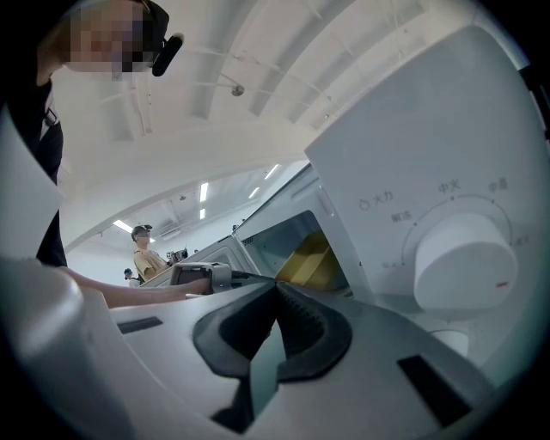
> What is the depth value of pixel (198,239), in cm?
Approx. 508.5 cm
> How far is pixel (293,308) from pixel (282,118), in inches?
Approx. 182.8 in
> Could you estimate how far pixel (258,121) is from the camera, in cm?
Approx. 298.3 cm
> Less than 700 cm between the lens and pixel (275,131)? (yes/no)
Yes
